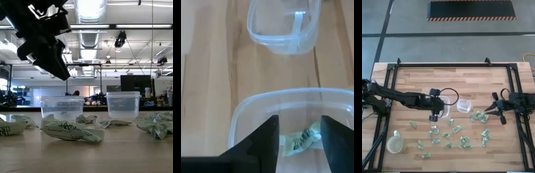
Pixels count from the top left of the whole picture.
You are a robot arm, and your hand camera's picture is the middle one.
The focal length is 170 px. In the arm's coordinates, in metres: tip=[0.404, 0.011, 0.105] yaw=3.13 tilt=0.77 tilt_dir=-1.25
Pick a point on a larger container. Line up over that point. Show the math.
Larger container: pixel (305, 104)
Going straight down, the gripper lands at: (318, 136)
Offset right in the picture ≈ -0.014 m
Offset up in the picture ≈ 0.040 m
Picture right, in the arm's axes = (cos(yaw), sin(yaw)) = (cos(3.13), sin(3.13)) = (-1.000, 0.012)
Picture up, in the arm's axes = (-sin(yaw), cos(yaw)) = (-0.012, -1.000)
Move = offset right × picture right + offset up × picture up = -0.014 × (-1.000, 0.012) + 0.040 × (-0.012, -1.000) = (0.014, -0.040) m
Target = tip + move = (0.404, 0.011) + (0.014, -0.040) = (0.418, -0.029) m
Length of the move = √(0.014² + (-0.040)²) = 0.042 m
Lined up before moving (within 0.02 m)? 0.042 ≥ 0.02, so no
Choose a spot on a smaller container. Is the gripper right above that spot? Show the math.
Smaller container: pixel (283, 25)
Going straight down, the gripper lands at: (318, 136)
Offset right in the picture ≈ -0.038 m
Offset up in the picture ≈ 0.162 m
Picture right, in the arm's axes = (cos(yaw), sin(yaw)) = (cos(3.13), sin(3.13)) = (-1.000, 0.012)
Picture up, in the arm's axes = (-sin(yaw), cos(yaw)) = (-0.012, -1.000)
Move = offset right × picture right + offset up × picture up = -0.038 × (-1.000, 0.012) + 0.162 × (-0.012, -1.000) = (0.036, -0.162) m
Target = tip + move = (0.404, 0.011) + (0.036, -0.162) = (0.440, -0.151) m
Length of the move = √(0.036² + (-0.162)²) = 0.166 m
Lined up (within 0.02 m)? 0.166 ≥ 0.02, so no
